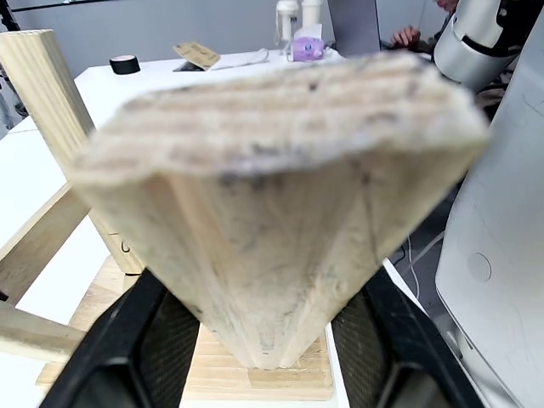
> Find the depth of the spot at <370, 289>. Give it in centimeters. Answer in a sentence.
The depth of the spot at <370, 289> is 6.2 centimeters.
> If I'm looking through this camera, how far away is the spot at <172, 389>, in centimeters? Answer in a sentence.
The camera sees the spot at <172, 389> at a depth of 6.5 centimeters.
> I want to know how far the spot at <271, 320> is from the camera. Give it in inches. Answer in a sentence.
The spot at <271, 320> sits 2.8 inches from the camera.
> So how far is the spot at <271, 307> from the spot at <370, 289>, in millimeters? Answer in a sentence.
The segment joining the spot at <271, 307> and the spot at <370, 289> has a length of 25 millimeters.
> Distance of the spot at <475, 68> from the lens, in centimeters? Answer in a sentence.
The estimated depth of the spot at <475, 68> from the camera is 31.1 centimeters.
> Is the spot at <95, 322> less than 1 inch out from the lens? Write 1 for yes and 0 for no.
0
